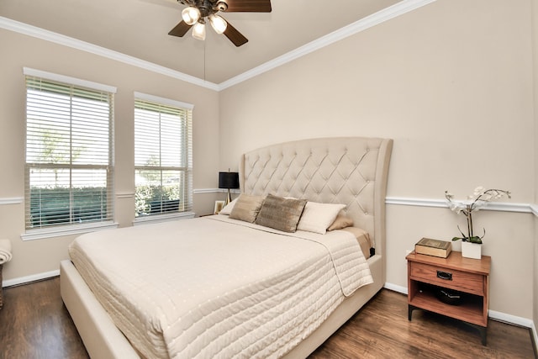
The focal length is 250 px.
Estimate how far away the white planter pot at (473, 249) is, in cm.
196.2
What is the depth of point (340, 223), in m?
2.51
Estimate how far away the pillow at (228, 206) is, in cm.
341.4
